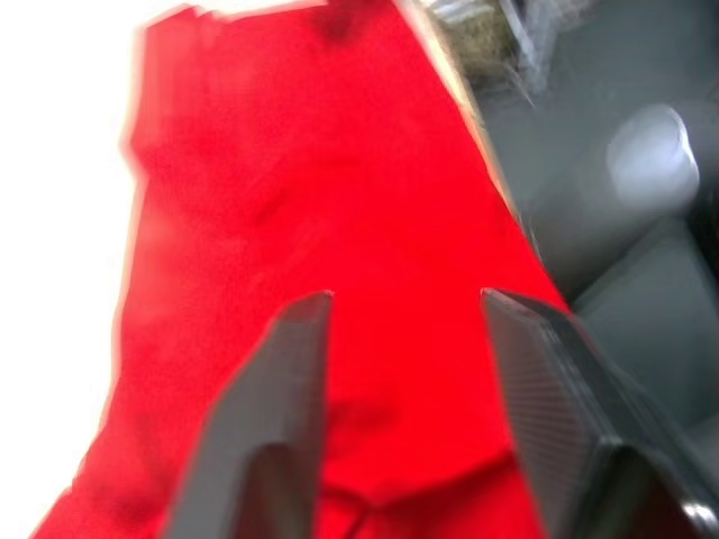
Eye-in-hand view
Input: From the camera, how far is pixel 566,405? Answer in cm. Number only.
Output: 6.3
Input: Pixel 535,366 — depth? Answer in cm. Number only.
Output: 7.3
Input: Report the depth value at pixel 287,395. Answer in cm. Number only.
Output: 6.1
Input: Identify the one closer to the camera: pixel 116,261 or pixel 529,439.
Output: pixel 529,439
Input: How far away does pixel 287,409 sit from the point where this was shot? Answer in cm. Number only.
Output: 5.9
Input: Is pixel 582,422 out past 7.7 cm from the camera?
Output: No.
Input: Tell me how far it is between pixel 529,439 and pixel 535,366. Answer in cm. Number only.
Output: 1.4
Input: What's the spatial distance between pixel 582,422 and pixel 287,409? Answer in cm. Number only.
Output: 4.0
